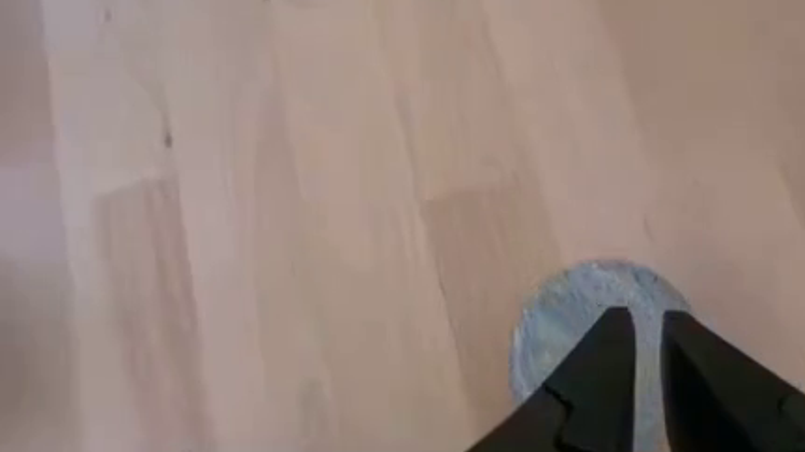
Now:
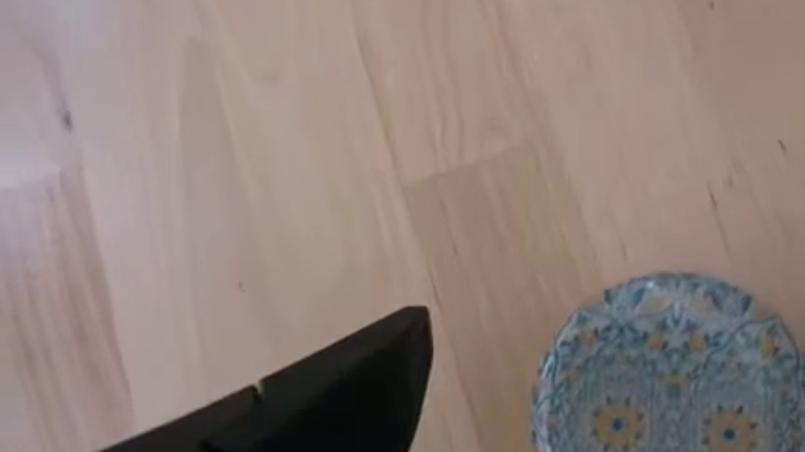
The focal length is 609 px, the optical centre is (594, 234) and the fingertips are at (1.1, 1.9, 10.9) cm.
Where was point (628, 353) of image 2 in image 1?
[576, 310]
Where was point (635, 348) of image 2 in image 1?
[581, 306]
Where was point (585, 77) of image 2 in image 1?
[560, 131]
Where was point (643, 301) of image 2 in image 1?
[588, 273]
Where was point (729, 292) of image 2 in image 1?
[646, 274]
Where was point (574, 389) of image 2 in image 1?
[538, 336]
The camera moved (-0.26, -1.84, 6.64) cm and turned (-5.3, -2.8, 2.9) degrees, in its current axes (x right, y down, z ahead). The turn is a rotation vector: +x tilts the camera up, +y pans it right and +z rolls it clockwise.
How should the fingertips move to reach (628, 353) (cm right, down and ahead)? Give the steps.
Match in image 1: (576, 310)
Lens distortion: small
With the camera's turn undone = (576, 310) rotated by (5.3, 2.8, -2.9) degrees = (608, 253)
Parallax in y = 253 - 353 = -100 px
Pixels from centre = 253 - 234 = 19 px
Depth = (focal length × move down - pixels from centre × move ahead) / parallax = (609 × (-1.84) - 19 × 6.64) / (-100) = (-1120.56 - 126.16) / (-100) = -1246.72 / (-100) = 12.5 cm
Right of the camera = (x - centre x) × depth / focal length = (628 - 594) × 12.5 / 609 = 0.7 cm
Down from the camera = (y - centre y) × depth / focal length = (353 - 234) × 12.5 / 609 = 2.4 cm
Offset = (right, down, depth) - fingertips = (0.7, 2.4, 12.5) - (1.1, 1.9, 10.9) = (-0.4, 0.5, 1.6) cm
Between the fingers? maybe
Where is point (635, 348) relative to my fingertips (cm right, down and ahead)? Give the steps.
Match in image 1: (581, 306)
Lens distortion: small
With the camera's turn undone = (581, 306) rotated by (5.3, 2.8, -2.9) degrees = (613, 249)
Parallax in y = 249 - 348 = -99 px
Pixels from centre = 249 - 234 = 15 px
Depth = (focal length × move down - pixels from centre × move ahead) / parallax = (609 × (-1.84) - 15 × 6.64) / (-99) = (-1120.56 - 99.6) / (-99) = -1220.16 / (-99) = 12.3 cm
Right of the camera = (x - centre x) × depth / focal length = (635 - 594) × 12.3 / 609 = 0.8 cm
Down from the camera = (y - centre y) × depth / focal length = (348 - 234) × 12.3 / 609 = 2.3 cm
Offset = (right, down, depth) - fingertips = (0.8, 2.3, 12.3) - (1.1, 1.9, 10.9) = (-0.3, 0.4, 1.4) cm
Between the fingers? maybe
